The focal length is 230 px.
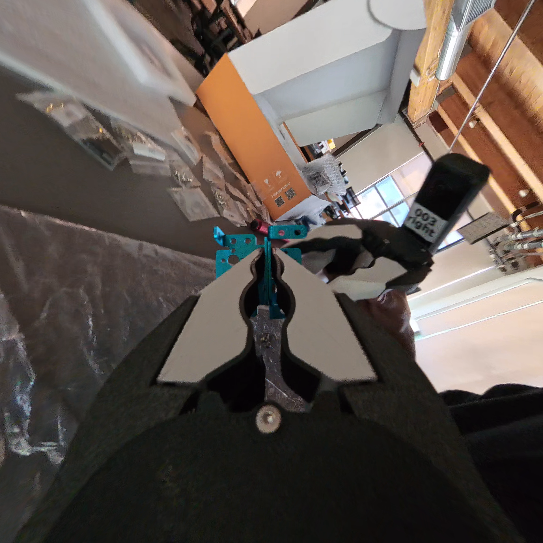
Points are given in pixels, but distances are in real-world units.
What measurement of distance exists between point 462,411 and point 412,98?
20.299 ft

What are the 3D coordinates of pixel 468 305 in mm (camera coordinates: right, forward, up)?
(3550, 4099, -613)

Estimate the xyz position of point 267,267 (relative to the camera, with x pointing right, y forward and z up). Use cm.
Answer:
(-0.3, 13.4, 0.2)

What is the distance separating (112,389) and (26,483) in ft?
0.235

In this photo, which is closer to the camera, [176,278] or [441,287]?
[176,278]

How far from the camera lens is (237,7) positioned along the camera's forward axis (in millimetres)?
4402

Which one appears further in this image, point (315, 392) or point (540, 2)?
point (540, 2)

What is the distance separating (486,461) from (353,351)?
0.250m

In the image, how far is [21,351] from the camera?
0.326 feet

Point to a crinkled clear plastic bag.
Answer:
[88, 293]

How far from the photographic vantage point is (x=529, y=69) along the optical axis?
2616 mm

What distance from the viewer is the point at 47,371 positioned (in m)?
0.103

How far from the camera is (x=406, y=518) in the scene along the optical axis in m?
0.039

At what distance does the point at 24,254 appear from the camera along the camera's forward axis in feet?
0.379

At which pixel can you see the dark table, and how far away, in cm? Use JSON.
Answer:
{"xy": [88, 191], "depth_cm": 16.0}

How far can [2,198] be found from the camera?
0.119 metres

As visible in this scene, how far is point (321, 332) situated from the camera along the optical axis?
78 millimetres

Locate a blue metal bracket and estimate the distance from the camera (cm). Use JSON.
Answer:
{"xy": [235, 249], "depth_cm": 14.8}

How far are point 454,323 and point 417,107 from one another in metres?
4.360

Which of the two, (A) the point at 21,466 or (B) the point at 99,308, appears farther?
(B) the point at 99,308
